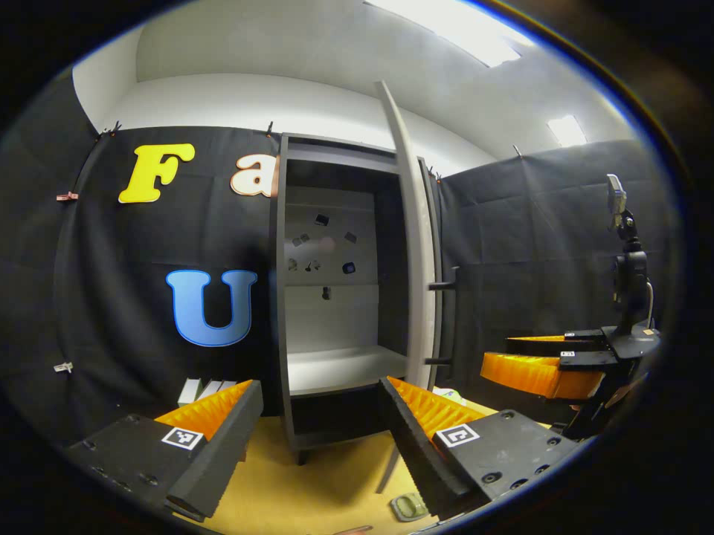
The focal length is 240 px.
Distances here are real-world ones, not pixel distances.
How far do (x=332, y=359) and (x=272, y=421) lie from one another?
1.258 ft

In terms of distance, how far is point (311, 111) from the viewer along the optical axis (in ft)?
3.584

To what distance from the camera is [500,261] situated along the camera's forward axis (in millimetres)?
1184

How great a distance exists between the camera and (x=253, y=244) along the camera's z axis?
814 mm

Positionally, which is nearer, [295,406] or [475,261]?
[295,406]

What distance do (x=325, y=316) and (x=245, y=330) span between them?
12.06 inches

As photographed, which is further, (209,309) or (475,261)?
(475,261)

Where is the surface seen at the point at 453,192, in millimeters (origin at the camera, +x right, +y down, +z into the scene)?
(696, -592, 1509)

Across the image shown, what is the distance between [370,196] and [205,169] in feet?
2.231

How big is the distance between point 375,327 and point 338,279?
0.249 m

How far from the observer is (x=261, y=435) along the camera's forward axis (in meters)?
0.550

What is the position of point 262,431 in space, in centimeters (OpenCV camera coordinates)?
(-28.3, 63.0, 57.2)

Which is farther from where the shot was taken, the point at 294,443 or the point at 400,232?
the point at 400,232

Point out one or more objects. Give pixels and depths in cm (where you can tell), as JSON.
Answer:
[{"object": "dark cabinet", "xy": [281, 297], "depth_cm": 42.7}, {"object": "wooden table", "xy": [318, 483]}]

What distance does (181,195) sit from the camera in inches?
26.63

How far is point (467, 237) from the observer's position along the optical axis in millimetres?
1405

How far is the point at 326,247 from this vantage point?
800 millimetres

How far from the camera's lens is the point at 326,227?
2.654 ft
